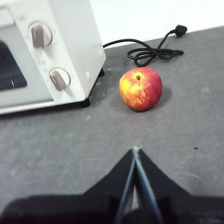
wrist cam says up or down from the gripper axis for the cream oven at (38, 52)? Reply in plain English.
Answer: That's a move up.
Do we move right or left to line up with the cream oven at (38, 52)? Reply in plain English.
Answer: Left, judging by the image.
